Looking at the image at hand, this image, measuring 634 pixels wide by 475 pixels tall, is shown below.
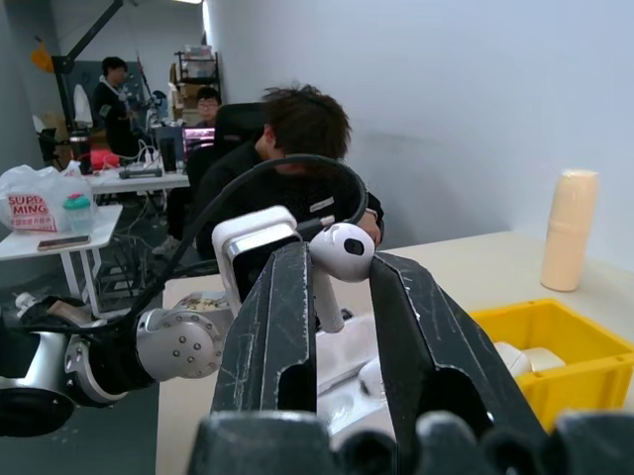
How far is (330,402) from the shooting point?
369 mm

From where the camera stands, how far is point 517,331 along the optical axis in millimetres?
435

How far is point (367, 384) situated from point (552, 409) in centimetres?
15.9

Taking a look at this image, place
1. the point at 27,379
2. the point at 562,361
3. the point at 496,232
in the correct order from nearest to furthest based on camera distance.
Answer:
the point at 27,379 → the point at 562,361 → the point at 496,232

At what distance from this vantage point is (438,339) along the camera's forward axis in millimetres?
65

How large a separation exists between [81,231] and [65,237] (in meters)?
0.059

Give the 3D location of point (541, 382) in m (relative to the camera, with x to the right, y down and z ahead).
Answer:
(0.183, 0.117, 0.314)

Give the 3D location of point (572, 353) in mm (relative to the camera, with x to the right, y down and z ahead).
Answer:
(276, 125, 416)

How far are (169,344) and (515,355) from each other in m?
0.338

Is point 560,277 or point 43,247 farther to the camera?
point 43,247

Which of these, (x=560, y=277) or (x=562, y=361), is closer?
(x=562, y=361)

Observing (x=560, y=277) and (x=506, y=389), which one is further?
(x=560, y=277)

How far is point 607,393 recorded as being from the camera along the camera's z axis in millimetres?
341

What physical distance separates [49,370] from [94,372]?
1.16 inches

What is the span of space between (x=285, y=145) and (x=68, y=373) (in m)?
0.783

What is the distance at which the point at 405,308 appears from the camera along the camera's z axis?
71 millimetres

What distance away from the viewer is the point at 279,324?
0.213 feet

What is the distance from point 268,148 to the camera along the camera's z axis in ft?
3.413

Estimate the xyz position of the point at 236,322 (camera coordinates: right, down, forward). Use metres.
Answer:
(-0.013, 0.015, 0.068)

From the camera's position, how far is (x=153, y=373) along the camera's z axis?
0.294 m

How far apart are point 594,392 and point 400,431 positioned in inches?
14.23

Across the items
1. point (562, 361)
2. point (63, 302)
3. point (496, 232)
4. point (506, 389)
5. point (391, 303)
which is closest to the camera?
point (506, 389)

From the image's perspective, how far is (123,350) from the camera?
29.2cm
